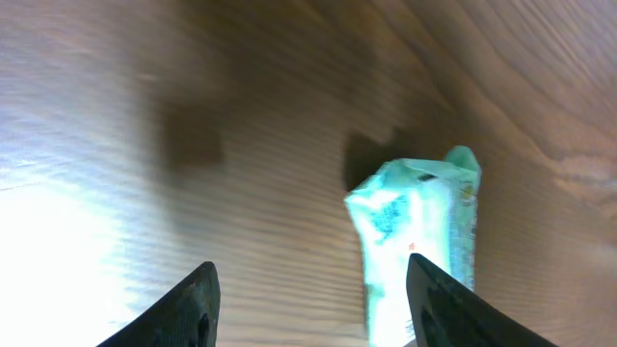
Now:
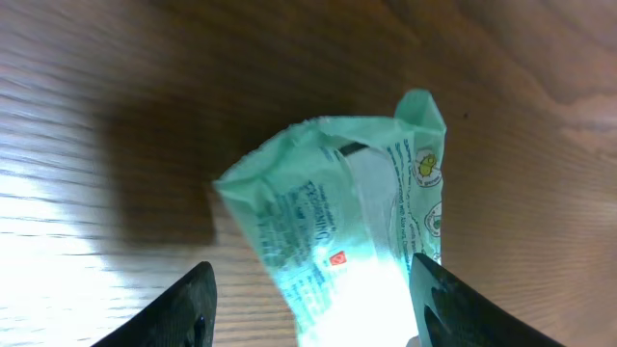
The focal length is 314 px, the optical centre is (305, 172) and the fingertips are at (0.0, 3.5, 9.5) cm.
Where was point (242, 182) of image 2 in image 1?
[365, 192]
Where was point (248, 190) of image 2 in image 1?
[368, 197]
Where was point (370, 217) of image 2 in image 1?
[434, 220]
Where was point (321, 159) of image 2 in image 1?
[409, 182]
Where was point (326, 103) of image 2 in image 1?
[400, 149]
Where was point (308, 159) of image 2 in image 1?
[402, 182]
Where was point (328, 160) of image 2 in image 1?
[413, 183]
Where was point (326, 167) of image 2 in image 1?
[412, 187]
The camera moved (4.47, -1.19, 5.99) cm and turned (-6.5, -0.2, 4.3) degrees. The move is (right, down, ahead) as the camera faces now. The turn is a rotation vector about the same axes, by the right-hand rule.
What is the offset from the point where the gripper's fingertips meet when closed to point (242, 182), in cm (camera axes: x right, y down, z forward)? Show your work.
Same point in image 1: (365, 192)
Lens distortion: small
With the camera's turn undone = (365, 192) rotated by (6.5, 0.2, -4.3) degrees = (366, 152)
Disparity in x = 366 − 242 = 124 px
Pixels from centre = 366 − 305 = 61 px
Depth = (focal length × move right − pixels from centre × move ahead) / disparity = (314 × 4.47 − 61 × 5.99) / 124 = (1403.58 − 365.39) / 124 = 1038.19 / 124 = 8.4 cm
Right of the camera = (x − centre x) × depth / focal length = (242 − 305) × 8.4 / 314 = -1.7 cm
Down from the camera = (y − centre y) × depth / focal length = (182 − 172) × 8.4 / 314 = 0.3 cm
From the fingertips = (right, down, depth) − fingertips = (-1.7, 0.3, 8.4) − (0.0, 3.5, 9.5) = (-1.7, -3.2, -1.1) cm
Would closing now pinch that exact spot? no
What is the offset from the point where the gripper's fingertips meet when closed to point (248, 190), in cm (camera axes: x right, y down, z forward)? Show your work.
Same point in image 1: (368, 197)
Lens distortion: small
With the camera's turn undone = (368, 197) rotated by (6.5, 0.2, -4.3) degrees = (369, 157)
Disparity in x = 369 − 248 = 121 px
Pixels from centre = 369 − 305 = 64 px
Depth = (focal length × move right − pixels from centre × move ahead) / disparity = (314 × 4.47 − 64 × 5.99) / 121 = (1403.58 − 383.36) / 121 = 1020.22 / 121 = 8.4 cm
Right of the camera = (x − centre x) × depth / focal length = (248 − 305) × 8.4 / 314 = -1.5 cm
Down from the camera = (y − centre y) × depth / focal length = (190 − 172) × 8.4 / 314 = 0.5 cm
From the fingertips = (right, down, depth) − fingertips = (-1.5, 0.5, 8.4) − (0.0, 3.5, 9.5) = (-1.5, -3.0, -1.1) cm
Would closing now pinch that exact spot? no
